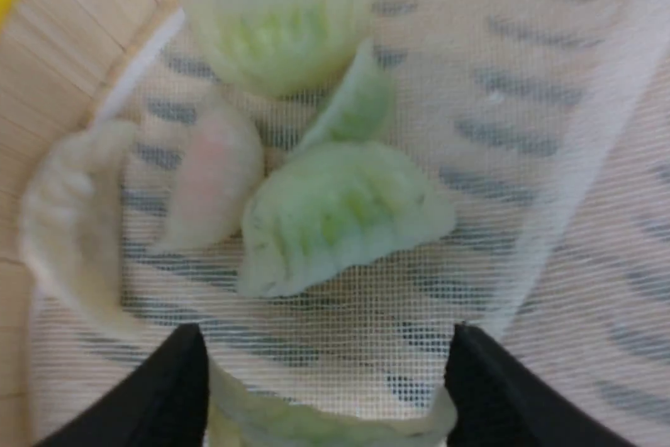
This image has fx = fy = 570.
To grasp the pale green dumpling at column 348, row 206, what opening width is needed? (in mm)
31
